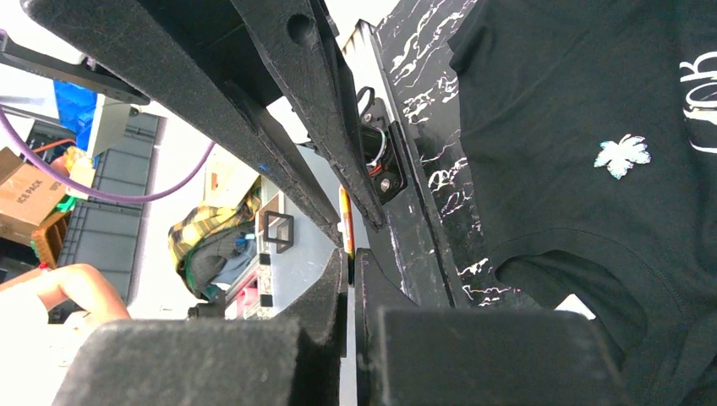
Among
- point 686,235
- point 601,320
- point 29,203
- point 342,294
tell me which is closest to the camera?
point 342,294

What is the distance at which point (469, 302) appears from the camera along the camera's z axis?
1.380 feet

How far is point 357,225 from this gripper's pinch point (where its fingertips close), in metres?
0.494

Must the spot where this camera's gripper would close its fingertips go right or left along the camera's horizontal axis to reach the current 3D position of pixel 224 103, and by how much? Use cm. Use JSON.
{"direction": "left", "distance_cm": 4.0}

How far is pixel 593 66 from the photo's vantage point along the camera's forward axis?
1.154 feet

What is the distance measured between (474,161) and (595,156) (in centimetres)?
13.7

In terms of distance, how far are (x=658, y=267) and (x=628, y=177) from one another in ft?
0.254

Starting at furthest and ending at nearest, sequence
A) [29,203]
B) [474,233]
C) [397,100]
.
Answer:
[29,203], [397,100], [474,233]

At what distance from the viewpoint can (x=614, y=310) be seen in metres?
0.294

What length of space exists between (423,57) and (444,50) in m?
0.046

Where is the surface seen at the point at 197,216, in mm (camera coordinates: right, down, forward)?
(-493, 29, 1114)

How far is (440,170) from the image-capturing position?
1.635ft

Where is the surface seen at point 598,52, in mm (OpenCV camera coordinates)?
(231, -149, 350)

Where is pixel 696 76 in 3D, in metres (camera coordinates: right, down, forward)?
(0.253, -0.098, 0.272)

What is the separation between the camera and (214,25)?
11.7 cm

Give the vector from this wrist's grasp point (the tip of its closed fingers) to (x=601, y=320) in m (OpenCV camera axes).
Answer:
(0.201, 0.074, 0.149)

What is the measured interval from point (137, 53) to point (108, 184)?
2634 mm

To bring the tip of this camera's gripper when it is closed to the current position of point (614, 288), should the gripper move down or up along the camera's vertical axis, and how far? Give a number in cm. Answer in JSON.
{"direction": "down", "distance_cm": 4.8}

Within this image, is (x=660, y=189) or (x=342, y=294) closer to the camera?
(x=342, y=294)

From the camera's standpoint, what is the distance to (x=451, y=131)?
1.628ft

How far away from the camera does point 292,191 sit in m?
0.135

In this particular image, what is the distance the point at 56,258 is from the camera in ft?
6.308

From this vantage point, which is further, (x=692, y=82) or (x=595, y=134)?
(x=595, y=134)

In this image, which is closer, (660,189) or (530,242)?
(660,189)

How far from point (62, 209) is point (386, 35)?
2.295 meters

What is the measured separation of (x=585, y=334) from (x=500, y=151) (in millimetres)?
416

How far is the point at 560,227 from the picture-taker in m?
0.344
